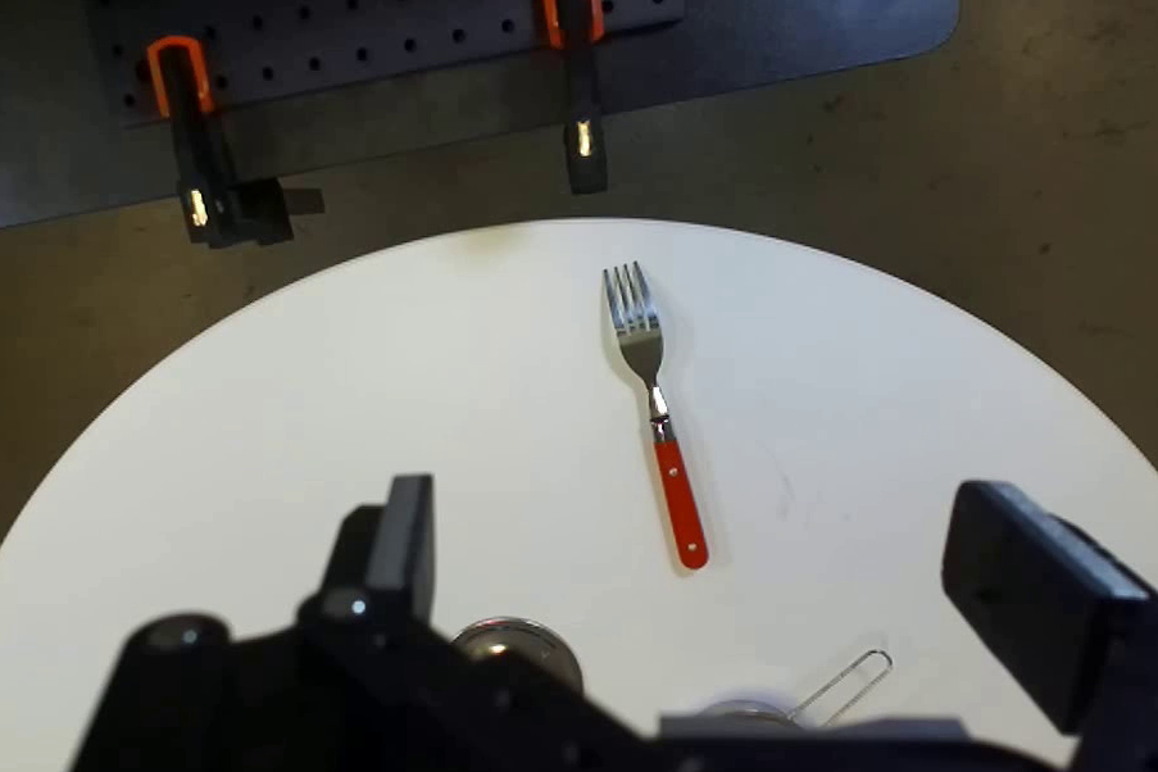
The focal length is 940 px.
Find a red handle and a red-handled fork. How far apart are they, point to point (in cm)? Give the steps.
Red handle: pixel (671, 468), depth: about 57.0 cm
Red-handled fork: pixel (631, 304), depth: about 55.4 cm
Offset in the image plane: about 10.1 cm
Depth offset = 57.0 - 55.4 = 1.6 cm
Distance = sqrt(offset in the image plane^2 + depth offset^2) = sqrt(10.1^2 + 1.6^2) = 10.2 cm
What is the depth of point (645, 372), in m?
0.559
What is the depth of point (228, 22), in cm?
48.5
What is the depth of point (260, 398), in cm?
59.4
